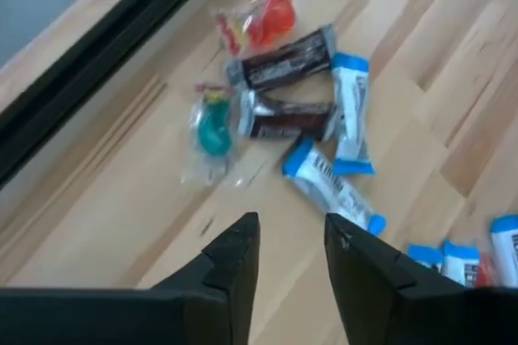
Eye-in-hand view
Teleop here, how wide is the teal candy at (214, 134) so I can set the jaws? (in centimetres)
Just about 2.0 centimetres.

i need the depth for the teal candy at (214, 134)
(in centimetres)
That's 20.1 centimetres.

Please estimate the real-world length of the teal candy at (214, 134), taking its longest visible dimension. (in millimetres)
About 35 millimetres.

